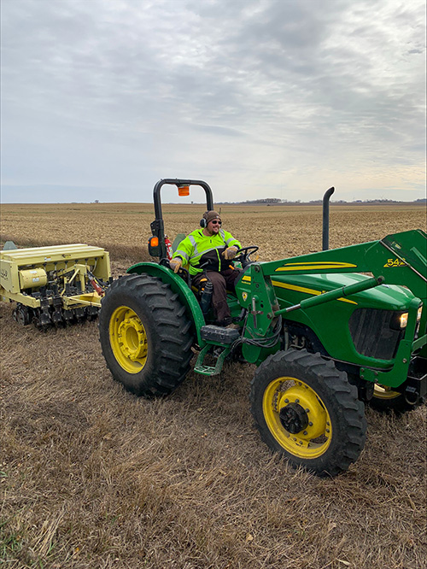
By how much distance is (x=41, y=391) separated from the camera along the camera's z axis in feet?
13.0

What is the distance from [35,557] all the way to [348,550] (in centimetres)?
161

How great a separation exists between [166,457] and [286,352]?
1117 millimetres

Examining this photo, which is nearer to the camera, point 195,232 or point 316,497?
point 316,497

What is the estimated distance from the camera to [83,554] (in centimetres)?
216

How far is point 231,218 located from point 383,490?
4338 cm

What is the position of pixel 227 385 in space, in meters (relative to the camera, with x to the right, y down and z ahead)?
(0.14, 0.99, 4.24)

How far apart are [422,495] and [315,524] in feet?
2.76

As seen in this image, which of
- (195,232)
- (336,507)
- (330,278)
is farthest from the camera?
(195,232)

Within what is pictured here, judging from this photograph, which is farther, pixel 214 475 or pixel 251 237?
pixel 251 237

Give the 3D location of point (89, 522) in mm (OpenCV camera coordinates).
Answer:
(-677, 1295, 2350)

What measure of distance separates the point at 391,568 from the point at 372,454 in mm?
991

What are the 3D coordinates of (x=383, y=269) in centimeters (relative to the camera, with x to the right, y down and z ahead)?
(104, -9, 263)

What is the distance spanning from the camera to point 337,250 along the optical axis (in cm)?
284

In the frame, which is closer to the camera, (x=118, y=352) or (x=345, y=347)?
(x=345, y=347)

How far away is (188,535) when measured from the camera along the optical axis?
7.54 feet

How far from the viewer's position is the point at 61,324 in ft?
20.2

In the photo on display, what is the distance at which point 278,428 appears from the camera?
3.17 metres

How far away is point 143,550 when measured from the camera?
7.27 feet

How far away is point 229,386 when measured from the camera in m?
4.22

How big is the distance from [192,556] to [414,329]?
1.89 metres

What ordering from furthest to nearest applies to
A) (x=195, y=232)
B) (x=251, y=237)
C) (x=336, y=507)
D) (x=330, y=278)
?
1. (x=251, y=237)
2. (x=195, y=232)
3. (x=330, y=278)
4. (x=336, y=507)

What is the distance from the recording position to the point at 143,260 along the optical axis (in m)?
11.6
